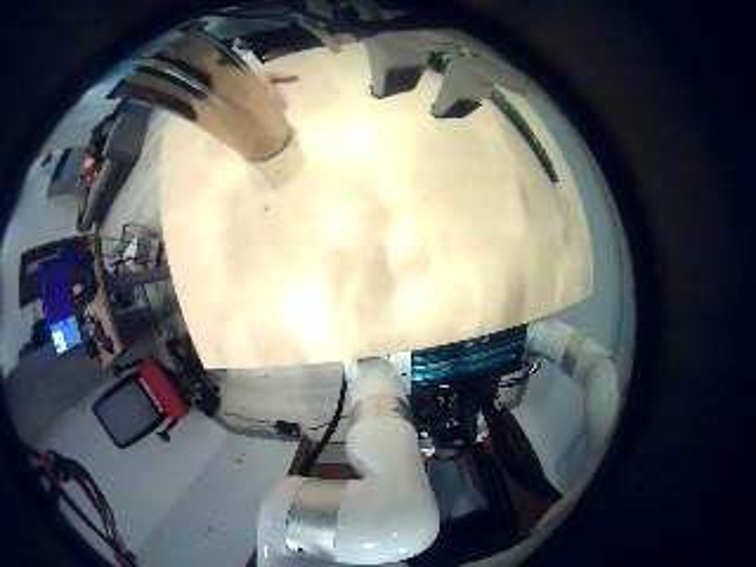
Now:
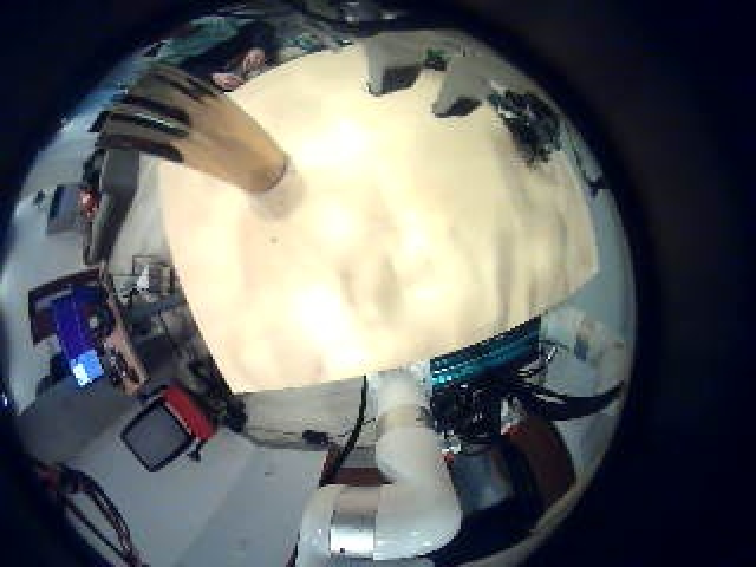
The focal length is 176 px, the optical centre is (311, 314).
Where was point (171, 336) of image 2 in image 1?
[152, 311]
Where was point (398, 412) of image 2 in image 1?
[373, 401]
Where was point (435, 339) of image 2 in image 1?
[419, 330]
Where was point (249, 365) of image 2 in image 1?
[226, 340]
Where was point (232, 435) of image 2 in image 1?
[205, 419]
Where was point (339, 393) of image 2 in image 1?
[317, 385]
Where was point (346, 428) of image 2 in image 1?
[320, 421]
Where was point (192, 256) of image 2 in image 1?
[182, 221]
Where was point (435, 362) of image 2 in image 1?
[417, 357]
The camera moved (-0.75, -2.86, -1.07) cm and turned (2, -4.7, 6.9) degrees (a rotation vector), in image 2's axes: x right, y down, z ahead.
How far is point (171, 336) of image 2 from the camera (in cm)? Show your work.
Same point in image 1: (152, 311)
Lens distortion: too large to triangulate
Depth by eye ≈ 151.8 cm
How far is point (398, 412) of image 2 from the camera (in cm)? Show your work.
Same point in image 1: (373, 401)
Lens distortion: too large to triangulate
Depth by eye ≈ 22.8 cm
